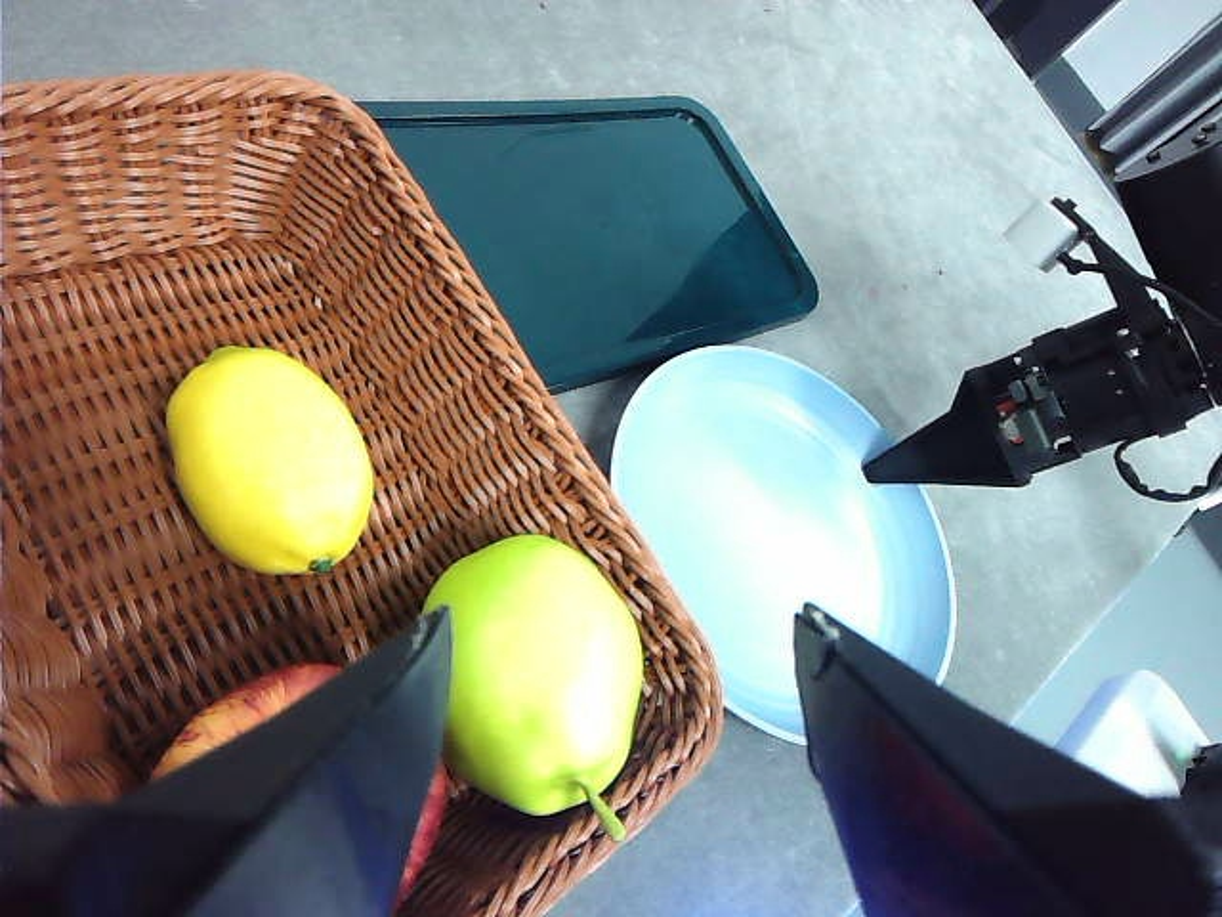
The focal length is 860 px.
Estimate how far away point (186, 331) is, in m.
0.318
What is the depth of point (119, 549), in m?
0.273
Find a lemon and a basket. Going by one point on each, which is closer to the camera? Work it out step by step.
Lemon: pixel (270, 461), depth: about 25.8 cm
Basket: pixel (575, 488), depth: about 31.3 cm
Comparison: 25.8 < 31.3
Answer: lemon
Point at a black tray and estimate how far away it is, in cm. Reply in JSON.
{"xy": [575, 230], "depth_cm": 44.7}
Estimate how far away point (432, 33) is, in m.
0.461
